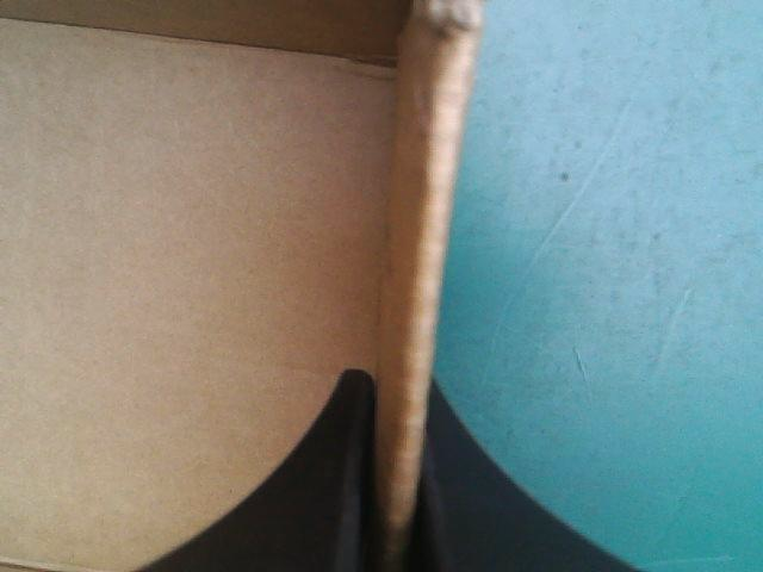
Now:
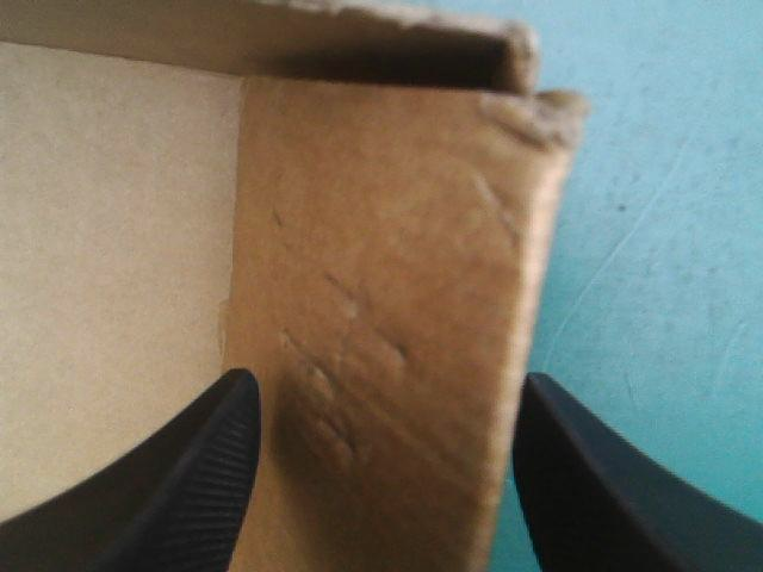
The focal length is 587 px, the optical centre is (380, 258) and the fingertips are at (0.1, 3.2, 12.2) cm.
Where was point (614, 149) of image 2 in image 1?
[555, 116]
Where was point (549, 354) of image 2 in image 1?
[496, 330]
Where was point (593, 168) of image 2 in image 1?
[535, 137]
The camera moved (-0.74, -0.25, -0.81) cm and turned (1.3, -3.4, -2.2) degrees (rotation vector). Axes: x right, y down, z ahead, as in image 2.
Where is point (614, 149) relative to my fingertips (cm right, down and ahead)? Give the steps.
Same point in image 1: (555, 116)
Lens distortion: small
Corrected for the turn = (555, 116) rotated by (-1.3, 3.4, 2.2) degrees = (598, 135)
Shift in x = 598 - 614 = -16 px
Pixels from centre = 598 - 380 = 218 px
Depth = (focal length * move right - pixels from centre * move ahead) / shift = (587 * (-0.74) - 218 * (-0.81)) / (-16) = (-434.38 - (-176.58)) / (-16) = -257.8 / (-16) = 16.1 cm
Right of the camera = (x - centre x) * depth / focal length = (614 - 380) * 16.1 / 587 = 6.4 cm
Down from the camera = (y - centre y) * depth / focal length = (149 - 258) * 16.1 / 587 = -3.0 cm
From the fingertips = (right, down, depth) - fingertips = (6.4, -3.0, 16.1) - (0.1, 3.2, 12.2) = (6.3, -6.2, 3.9) cm
If I closed now, would that point be between the fingertips? no
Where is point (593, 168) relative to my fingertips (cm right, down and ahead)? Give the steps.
Same point in image 1: (535, 137)
Lens distortion: small
Corrected for the turn = (535, 137) rotated by (-1.3, 3.4, 2.2) degrees = (577, 156)
Shift in x = 577 - 593 = -16 px
Pixels from centre = 577 - 380 = 197 px
Depth = (focal length * move right - pixels from centre * move ahead) / shift = (587 * (-0.74) - 197 * (-0.81)) / (-16) = (-434.38 - (-159.57)) / (-16) = -274.81 / (-16) = 17.2 cm
Right of the camera = (x - centre x) * depth / focal length = (593 - 380) * 17.2 / 587 = 6.2 cm
Down from the camera = (y - centre y) * depth / focal length = (168 - 258) * 17.2 / 587 = -2.6 cm
From the fingertips = (right, down, depth) - fingertips = (6.2, -2.6, 17.2) - (0.1, 3.2, 12.2) = (6.1, -5.8, 5.0) cm
If I closed now, would that point be between the fingertips? no
